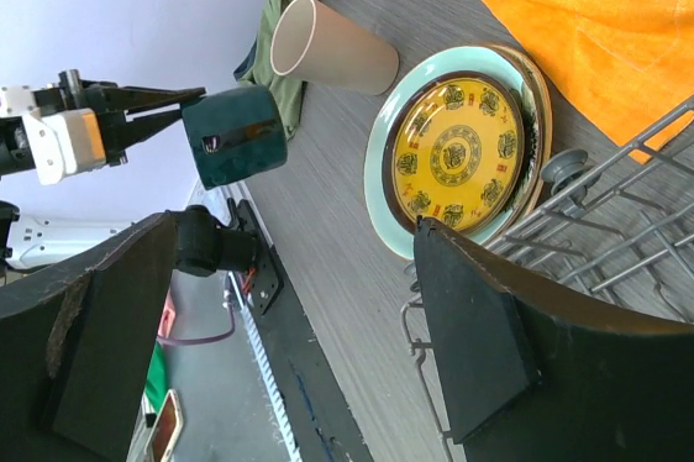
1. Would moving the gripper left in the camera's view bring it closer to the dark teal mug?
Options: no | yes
yes
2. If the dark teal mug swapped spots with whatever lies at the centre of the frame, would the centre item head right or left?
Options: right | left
left
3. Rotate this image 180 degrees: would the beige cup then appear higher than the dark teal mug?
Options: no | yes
no
